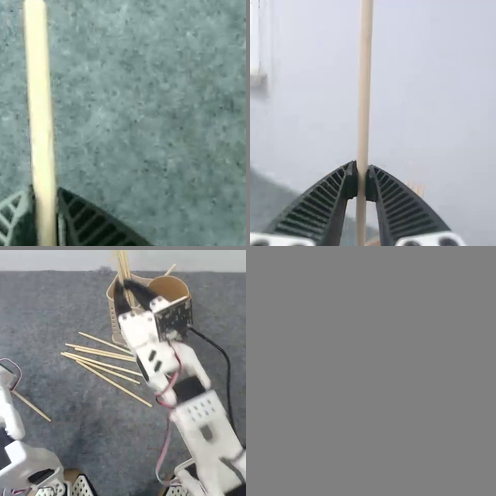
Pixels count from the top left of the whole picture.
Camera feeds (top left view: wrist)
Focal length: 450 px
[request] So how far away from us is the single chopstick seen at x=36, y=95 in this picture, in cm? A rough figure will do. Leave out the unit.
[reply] 13
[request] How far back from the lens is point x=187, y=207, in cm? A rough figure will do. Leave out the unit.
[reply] 14
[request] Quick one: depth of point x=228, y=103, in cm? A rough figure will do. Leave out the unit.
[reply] 16
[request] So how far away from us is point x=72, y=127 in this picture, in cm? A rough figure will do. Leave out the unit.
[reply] 14
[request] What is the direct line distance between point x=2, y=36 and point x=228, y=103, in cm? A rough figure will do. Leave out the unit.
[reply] 8
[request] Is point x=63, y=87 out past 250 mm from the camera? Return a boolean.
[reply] False
